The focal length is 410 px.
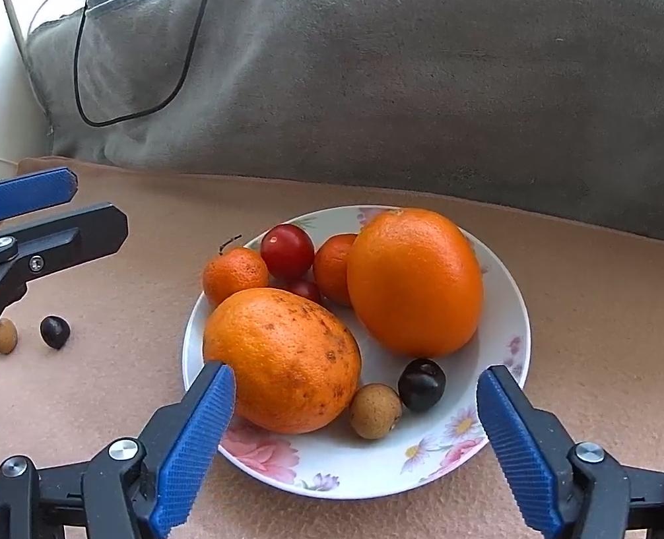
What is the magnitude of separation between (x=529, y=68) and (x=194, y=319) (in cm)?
23.4

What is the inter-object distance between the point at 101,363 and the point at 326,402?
174 millimetres

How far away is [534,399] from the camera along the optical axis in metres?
0.182

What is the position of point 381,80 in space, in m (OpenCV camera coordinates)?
(0.029, -0.113, 0.223)

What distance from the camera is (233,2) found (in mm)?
229

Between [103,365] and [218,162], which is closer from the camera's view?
[103,365]

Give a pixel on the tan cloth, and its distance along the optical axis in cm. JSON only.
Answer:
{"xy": [646, 347], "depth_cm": 18.2}

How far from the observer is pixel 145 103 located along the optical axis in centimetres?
31.8

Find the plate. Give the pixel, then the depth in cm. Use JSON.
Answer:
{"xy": [507, 301], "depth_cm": 19.6}

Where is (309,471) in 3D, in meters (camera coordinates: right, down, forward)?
(-0.010, 0.085, 0.157)

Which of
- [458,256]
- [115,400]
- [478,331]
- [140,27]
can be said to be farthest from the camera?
[140,27]

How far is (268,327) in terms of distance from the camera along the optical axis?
6.22 inches

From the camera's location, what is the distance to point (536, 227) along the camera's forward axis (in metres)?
0.251

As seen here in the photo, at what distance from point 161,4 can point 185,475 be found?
317 mm

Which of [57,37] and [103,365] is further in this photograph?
[57,37]

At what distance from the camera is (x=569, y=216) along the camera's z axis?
0.246 meters

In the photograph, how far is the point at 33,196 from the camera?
157 millimetres

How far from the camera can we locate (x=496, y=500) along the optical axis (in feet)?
0.497

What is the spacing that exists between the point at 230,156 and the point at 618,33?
281mm
